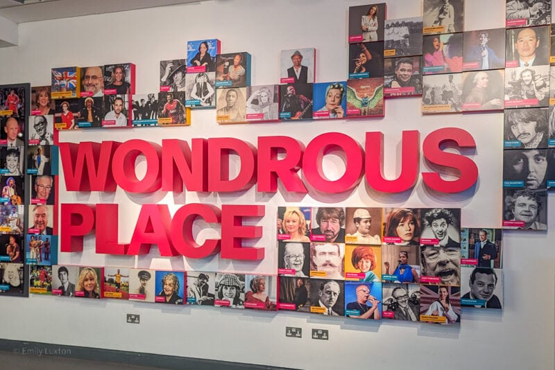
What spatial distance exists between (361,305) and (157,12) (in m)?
3.19

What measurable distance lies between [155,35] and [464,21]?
106 inches

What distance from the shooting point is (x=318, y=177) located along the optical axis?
14.0 ft

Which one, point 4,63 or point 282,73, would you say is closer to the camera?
point 282,73

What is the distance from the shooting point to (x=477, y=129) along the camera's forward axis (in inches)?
157

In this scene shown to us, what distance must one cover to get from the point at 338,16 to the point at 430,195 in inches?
64.8

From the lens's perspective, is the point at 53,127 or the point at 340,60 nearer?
the point at 340,60

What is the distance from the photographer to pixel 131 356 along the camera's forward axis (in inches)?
191

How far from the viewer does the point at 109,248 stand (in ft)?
15.8

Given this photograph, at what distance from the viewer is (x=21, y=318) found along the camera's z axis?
5.26 metres

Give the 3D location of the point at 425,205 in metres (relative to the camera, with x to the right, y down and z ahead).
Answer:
(1.15, 0.16, 4.11)

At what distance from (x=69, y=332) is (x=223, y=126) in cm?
250

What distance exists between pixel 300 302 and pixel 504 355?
1.58m

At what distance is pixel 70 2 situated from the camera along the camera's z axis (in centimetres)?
480

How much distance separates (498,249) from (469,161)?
0.68m

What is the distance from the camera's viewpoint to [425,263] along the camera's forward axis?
4.07 metres

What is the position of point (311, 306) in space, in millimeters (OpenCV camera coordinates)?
(275, 997, 4328)

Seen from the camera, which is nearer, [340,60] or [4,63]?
[340,60]

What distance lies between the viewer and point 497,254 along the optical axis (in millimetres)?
3895

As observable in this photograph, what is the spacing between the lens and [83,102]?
5.06m

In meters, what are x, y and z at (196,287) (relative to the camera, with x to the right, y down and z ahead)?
(-0.71, 0.91, 4.65)
